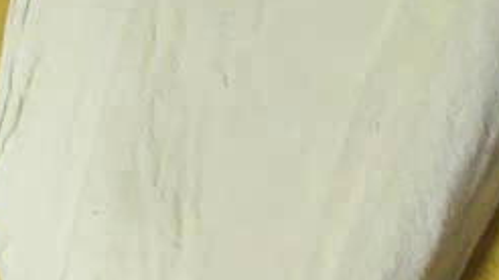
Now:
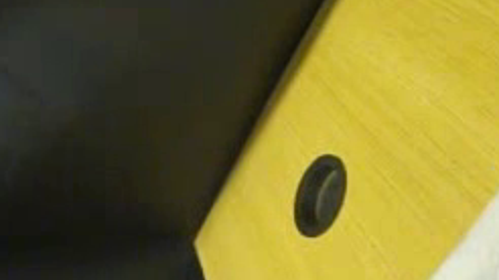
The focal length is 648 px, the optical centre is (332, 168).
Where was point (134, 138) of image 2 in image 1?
out of view
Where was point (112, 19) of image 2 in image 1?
out of view
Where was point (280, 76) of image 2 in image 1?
out of view
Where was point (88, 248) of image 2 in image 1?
out of view
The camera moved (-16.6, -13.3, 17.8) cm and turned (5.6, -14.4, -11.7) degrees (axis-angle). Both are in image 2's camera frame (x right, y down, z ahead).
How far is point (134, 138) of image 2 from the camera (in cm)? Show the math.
Same point in image 1: out of view, so can't triangulate
Depth: about 48.5 cm
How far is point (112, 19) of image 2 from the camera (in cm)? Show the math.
Same point in image 1: out of view, so can't triangulate
Depth: about 43.5 cm
